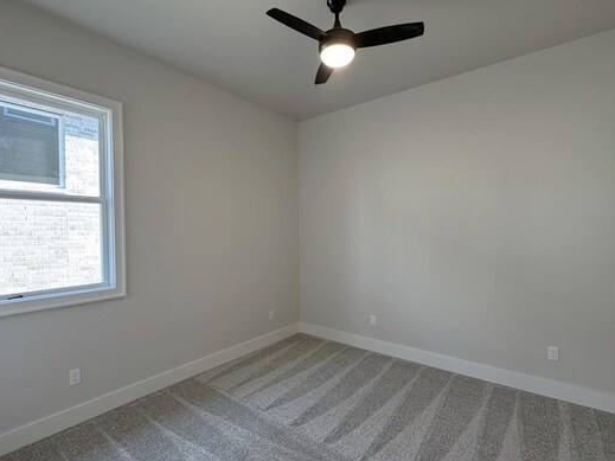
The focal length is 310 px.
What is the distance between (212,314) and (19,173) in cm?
191

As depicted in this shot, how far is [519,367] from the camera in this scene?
2.73m

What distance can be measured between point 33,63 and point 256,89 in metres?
1.80

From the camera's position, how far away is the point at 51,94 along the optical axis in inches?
86.1

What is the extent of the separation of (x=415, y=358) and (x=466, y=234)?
1395 mm

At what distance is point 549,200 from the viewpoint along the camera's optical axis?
2616 millimetres

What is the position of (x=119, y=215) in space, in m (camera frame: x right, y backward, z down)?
(-1.51, -2.52, -0.12)

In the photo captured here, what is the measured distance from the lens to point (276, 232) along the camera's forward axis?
3.96 meters

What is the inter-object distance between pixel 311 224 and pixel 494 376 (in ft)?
8.34

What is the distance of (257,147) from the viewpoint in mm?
3718

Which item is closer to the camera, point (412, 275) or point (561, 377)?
point (561, 377)

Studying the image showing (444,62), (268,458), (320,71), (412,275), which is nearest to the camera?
(268,458)

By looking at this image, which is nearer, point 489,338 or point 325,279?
point 489,338

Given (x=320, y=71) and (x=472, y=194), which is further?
(x=472, y=194)

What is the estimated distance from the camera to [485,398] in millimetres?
2574

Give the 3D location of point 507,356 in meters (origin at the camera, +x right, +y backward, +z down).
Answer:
(1.79, -2.79, 1.12)

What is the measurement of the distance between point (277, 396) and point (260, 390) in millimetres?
190

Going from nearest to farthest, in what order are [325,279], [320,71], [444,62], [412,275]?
[320,71] → [444,62] → [412,275] → [325,279]

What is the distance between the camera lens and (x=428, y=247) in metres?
3.24

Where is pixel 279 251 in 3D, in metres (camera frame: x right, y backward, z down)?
(-0.36, -3.99, 0.27)

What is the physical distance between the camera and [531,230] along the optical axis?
269 centimetres

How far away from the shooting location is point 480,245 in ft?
9.65

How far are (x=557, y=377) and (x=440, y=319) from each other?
0.98 metres
